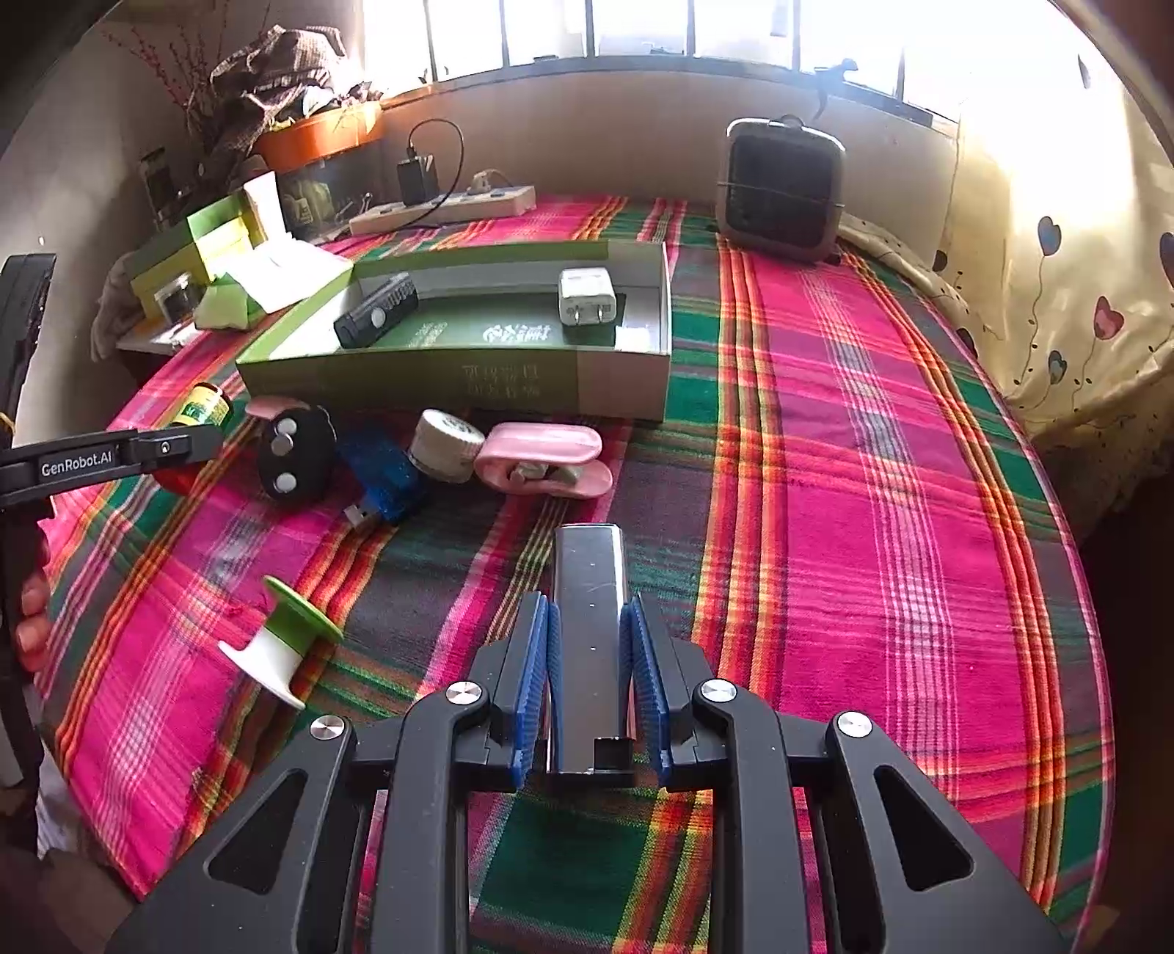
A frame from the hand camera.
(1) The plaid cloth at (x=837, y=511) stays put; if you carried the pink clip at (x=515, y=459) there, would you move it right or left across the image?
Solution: right
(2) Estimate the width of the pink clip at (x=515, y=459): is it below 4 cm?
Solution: yes
